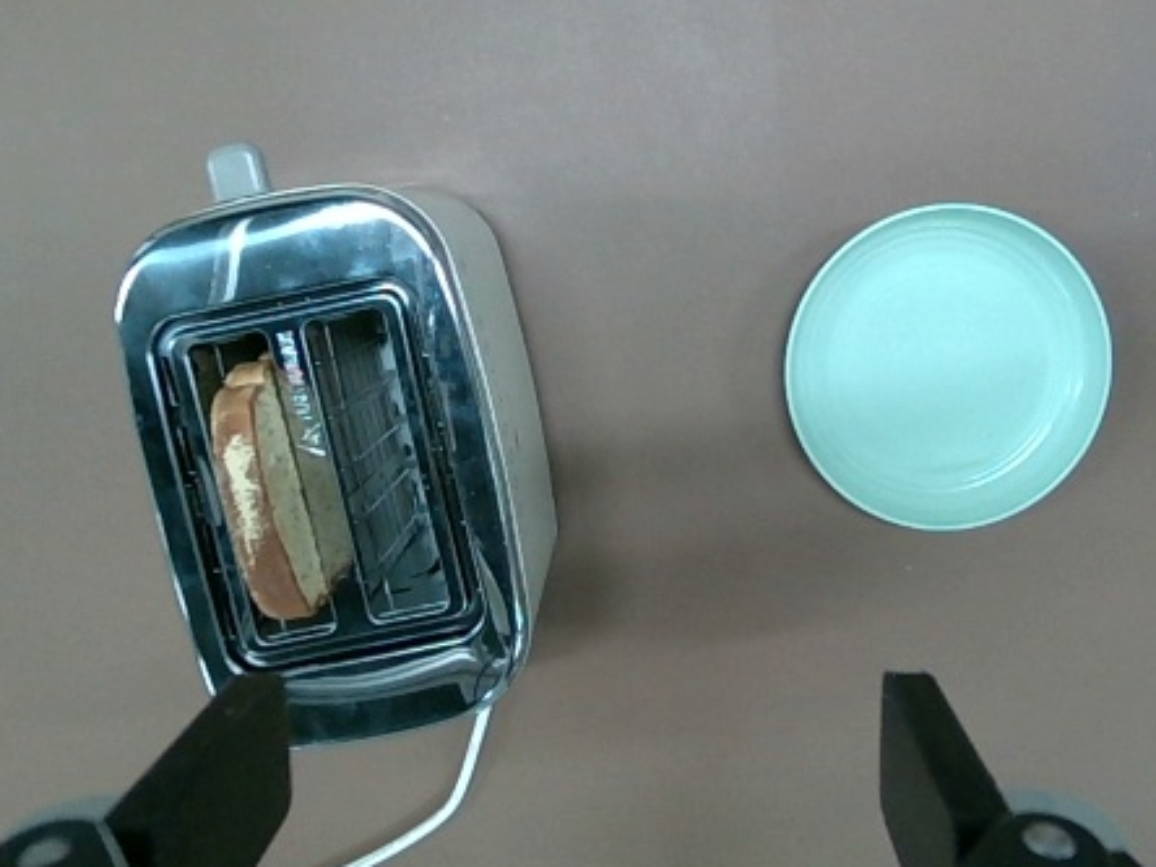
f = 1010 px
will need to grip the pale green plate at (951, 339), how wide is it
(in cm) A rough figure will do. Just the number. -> 20
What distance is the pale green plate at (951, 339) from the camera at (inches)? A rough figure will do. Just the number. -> 24
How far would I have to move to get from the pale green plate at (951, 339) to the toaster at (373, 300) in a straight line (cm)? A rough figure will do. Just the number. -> 36
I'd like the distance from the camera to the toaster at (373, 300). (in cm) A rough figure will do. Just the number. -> 43
